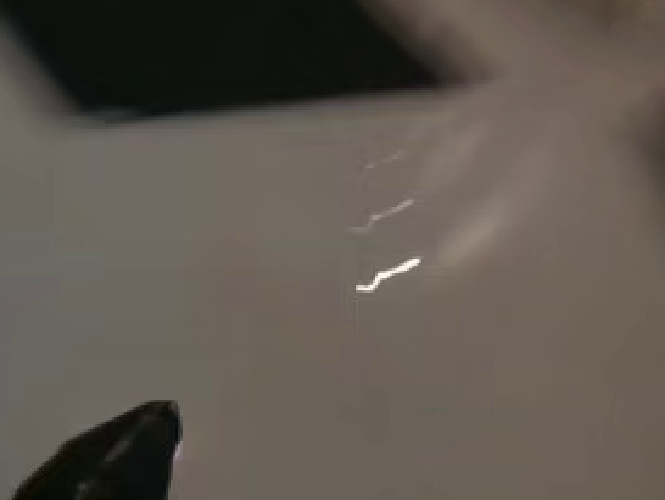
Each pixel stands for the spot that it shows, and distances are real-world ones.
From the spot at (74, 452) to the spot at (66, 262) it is 84.0cm.
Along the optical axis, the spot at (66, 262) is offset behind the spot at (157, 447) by 80.1cm.
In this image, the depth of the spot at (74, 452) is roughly 9.2cm.
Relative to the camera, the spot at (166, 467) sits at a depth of 11.0cm.
